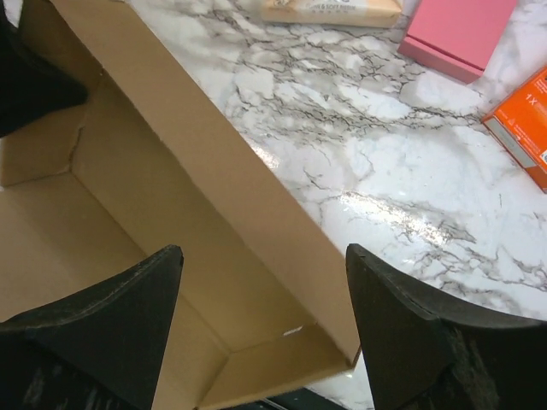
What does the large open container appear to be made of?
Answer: The large open container appears to be made of brown cardboard.
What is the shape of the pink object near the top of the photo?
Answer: The pink object is a rectangular box with flat sides.
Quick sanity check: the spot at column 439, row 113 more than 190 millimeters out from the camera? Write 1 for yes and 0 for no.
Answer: 1
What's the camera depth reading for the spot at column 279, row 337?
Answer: Maybe 278 millimeters.
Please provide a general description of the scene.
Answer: A large, open brown cardboard box stands on a white surface with grey marble-like veining, and two dark gripper fingers extend into view from the bottom. Beyond the box lie a beige package, a pink box and an orange box, the last of which is partly cut off by the right edge. A black object is also partly visible at the upper left.
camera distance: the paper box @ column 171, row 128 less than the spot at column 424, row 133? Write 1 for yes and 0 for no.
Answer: 1
